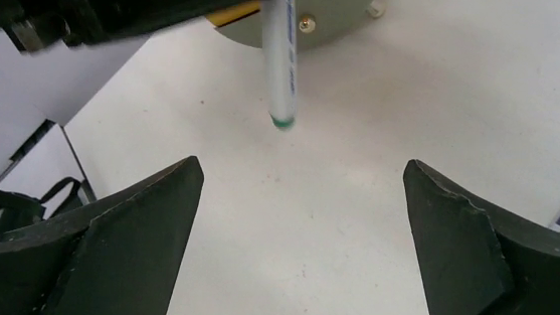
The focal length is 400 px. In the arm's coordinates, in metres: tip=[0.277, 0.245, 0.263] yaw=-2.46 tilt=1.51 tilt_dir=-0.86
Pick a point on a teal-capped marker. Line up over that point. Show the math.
Teal-capped marker: at (276, 12)
Spot straight below the gripper: (430, 296)
Gap right in the picture ~ 0.006 m (as if seen from straight overhead; perspective puts the point's pixel left of the landing spot)
Gap up in the picture ~ 0.045 m
Picture right, in the arm's axes = (cos(yaw), sin(yaw)) = (cos(-2.46), sin(-2.46)) = (-0.777, -0.630)
Picture up, in the arm's axes = (-sin(yaw), cos(yaw)) = (0.630, -0.777)
Move = gap right * picture right + gap up * picture up = 0.006 * (-0.777, -0.630) + 0.045 * (0.630, -0.777) = (0.024, -0.039) m
New position = tip + move = (0.277, 0.245) + (0.024, -0.039) = (0.301, 0.206) m
Distance to move = sqrt(0.024**2 + (-0.039)**2) = 0.046 m
Lined up already (within 0.02 m)? 0.046 >= 0.02, so no
